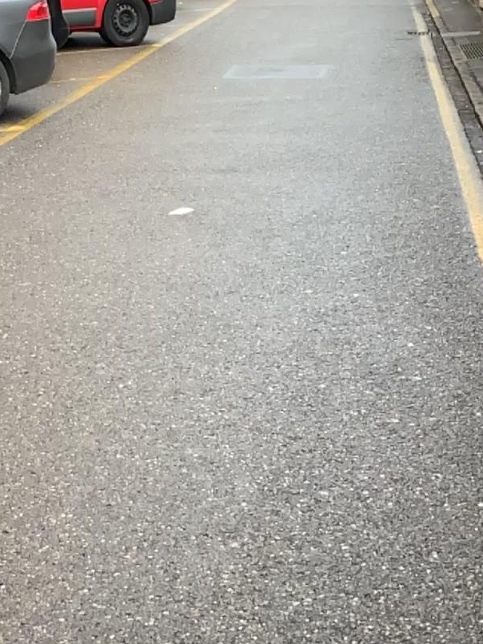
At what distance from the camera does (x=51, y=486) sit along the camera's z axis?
12.0 ft

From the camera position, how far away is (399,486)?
3.60 metres

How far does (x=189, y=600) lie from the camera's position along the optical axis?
9.89 ft

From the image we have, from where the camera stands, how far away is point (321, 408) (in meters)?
4.17

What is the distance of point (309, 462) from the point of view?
148 inches

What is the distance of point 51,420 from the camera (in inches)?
163
